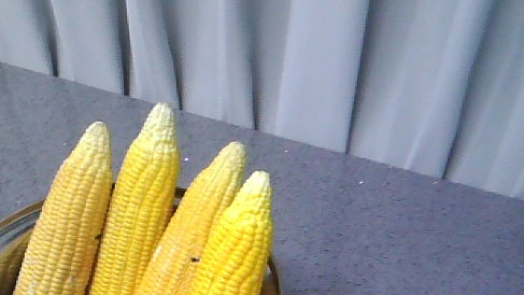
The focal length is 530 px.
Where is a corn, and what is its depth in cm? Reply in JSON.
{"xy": [64, 240], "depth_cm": 38.8}
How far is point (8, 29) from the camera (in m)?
0.82
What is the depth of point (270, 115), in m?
0.73
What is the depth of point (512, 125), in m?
0.61
